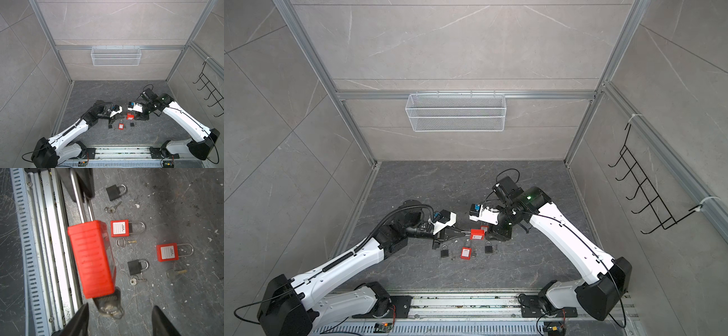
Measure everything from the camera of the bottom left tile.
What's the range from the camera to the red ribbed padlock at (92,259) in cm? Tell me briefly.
I'd estimate 7.8cm.

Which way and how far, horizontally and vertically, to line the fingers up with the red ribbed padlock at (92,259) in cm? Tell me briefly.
Adjust 1.7cm to the left and 4.3cm up.

